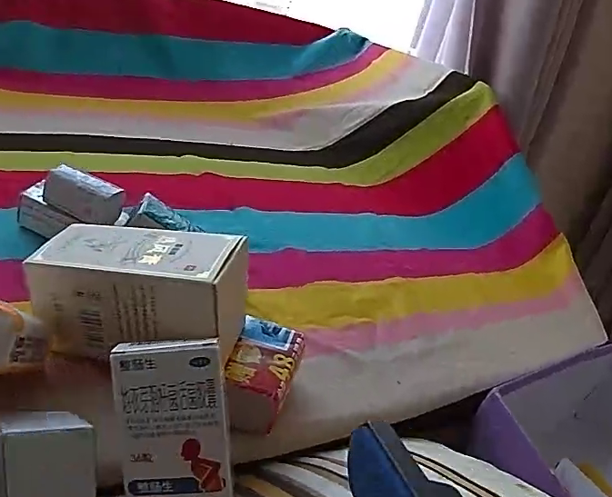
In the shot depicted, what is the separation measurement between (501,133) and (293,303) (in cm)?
41.2

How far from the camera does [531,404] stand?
1.464ft

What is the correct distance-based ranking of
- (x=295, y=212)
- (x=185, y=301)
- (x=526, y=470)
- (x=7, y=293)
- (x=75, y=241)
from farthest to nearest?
(x=295, y=212)
(x=526, y=470)
(x=7, y=293)
(x=75, y=241)
(x=185, y=301)

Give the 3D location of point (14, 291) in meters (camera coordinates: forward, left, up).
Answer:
(0.285, 0.163, -0.024)

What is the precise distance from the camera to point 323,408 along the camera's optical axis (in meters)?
0.300

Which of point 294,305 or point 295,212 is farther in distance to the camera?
point 295,212

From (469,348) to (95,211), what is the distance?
28.5 cm

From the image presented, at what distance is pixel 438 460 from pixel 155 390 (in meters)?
0.162

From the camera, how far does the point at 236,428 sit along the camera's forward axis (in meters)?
0.259

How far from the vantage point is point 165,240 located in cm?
25.9

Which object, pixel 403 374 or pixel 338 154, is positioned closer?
pixel 403 374

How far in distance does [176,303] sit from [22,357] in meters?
0.069

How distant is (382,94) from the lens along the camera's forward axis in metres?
0.740

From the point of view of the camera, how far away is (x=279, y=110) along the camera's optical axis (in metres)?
0.736

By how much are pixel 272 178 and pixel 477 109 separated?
294 millimetres

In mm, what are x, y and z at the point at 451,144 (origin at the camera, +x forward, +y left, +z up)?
(668, -182, 125)

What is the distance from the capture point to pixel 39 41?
1.952 feet

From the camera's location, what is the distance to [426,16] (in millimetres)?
890

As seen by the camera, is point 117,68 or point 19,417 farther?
point 117,68

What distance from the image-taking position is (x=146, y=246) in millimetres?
251

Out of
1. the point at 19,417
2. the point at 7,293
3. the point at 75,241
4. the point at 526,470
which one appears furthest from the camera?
the point at 526,470

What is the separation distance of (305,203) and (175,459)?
0.366 m

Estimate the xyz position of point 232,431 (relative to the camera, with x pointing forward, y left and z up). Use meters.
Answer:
(0.257, 0.033, -0.087)
